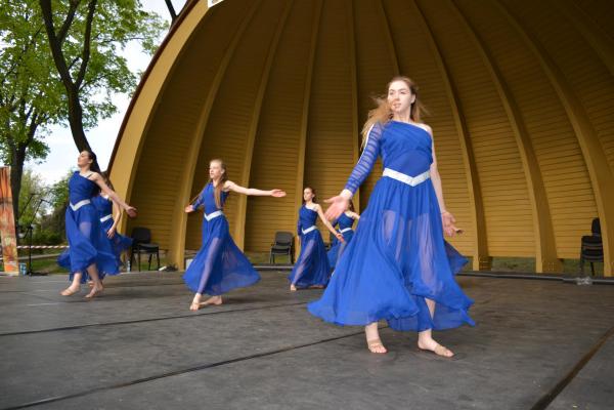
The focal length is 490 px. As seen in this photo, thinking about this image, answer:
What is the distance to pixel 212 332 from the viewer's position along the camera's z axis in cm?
418

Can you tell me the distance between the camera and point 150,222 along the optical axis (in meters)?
14.9

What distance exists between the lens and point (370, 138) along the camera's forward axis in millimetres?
3727

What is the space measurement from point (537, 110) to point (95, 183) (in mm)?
11395

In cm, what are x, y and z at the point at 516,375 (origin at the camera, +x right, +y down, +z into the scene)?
(123, 100, 288)

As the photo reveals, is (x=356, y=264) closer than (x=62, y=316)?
Yes

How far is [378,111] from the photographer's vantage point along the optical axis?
3.79 m

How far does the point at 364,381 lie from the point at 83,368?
5.41 feet

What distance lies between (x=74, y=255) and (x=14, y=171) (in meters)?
18.9

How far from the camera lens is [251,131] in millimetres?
15438

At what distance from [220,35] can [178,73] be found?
1.59 m

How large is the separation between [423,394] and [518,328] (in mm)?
2525

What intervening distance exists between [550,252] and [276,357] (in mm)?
11984

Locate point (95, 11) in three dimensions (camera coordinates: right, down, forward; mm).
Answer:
(-8501, -7760, 19719)

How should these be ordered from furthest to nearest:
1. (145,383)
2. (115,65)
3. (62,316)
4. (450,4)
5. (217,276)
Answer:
(115,65)
(450,4)
(217,276)
(62,316)
(145,383)

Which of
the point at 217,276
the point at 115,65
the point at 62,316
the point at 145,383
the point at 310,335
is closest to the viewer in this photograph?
the point at 145,383

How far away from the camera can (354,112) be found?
15.5 meters

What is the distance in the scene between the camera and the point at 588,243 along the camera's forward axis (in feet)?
38.9

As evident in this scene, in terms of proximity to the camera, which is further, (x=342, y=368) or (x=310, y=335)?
(x=310, y=335)

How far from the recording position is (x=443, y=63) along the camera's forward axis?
14.0 meters

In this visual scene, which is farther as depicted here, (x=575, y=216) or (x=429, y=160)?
(x=575, y=216)

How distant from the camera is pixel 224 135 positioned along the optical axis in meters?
15.5

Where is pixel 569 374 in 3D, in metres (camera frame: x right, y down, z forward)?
(1.56, 1.01, 2.92)
